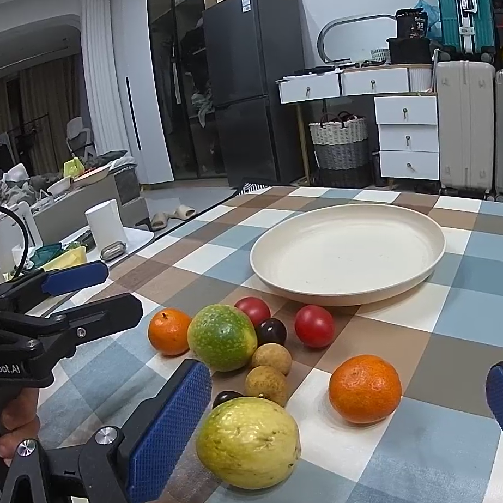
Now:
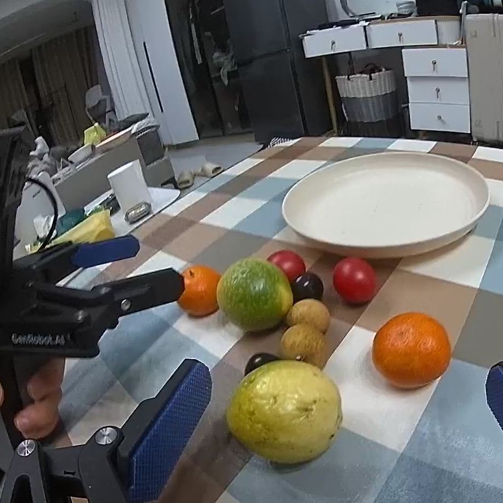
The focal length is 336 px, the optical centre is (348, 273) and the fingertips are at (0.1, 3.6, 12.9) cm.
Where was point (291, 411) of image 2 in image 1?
[253, 440]
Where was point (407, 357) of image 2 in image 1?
[359, 395]
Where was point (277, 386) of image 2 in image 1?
[240, 418]
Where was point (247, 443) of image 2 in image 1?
[213, 469]
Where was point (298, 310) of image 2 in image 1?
[262, 353]
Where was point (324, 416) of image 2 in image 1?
[283, 446]
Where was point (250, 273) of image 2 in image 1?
[219, 317]
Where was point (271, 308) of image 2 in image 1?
[237, 351]
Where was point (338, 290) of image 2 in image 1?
[299, 335]
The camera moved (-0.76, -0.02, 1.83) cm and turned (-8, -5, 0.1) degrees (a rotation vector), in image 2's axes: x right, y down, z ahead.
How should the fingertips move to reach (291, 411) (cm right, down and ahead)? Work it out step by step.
In image 1: (253, 440)
Lens distortion: too large to triangulate
Depth by eye ≈ 12.5 cm
Right of the camera ≈ -2.3 cm
Down from the camera ≈ 5.5 cm
From the fingertips = (right, down, depth) - fingertips = (-2.3, 5.5, 12.5) - (0.1, 3.6, 12.9) = (-2.4, 1.9, -0.4) cm
Between the fingers? maybe
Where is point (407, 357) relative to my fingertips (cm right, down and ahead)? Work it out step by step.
In image 1: (359, 395)
Lens distortion: too large to triangulate
Depth by eye ≈ 15.5 cm
Right of the camera = (x - centre x) × depth / focal length = (407 - 348) × 15.5 / 336 = 2.7 cm
Down from the camera = (y - centre y) × depth / focal length = (357 - 273) × 15.5 / 336 = 3.9 cm
From the fingertips = (right, down, depth) - fingertips = (2.7, 3.9, 15.5) - (0.1, 3.6, 12.9) = (2.6, 0.3, 2.6) cm
Between the fingers? no
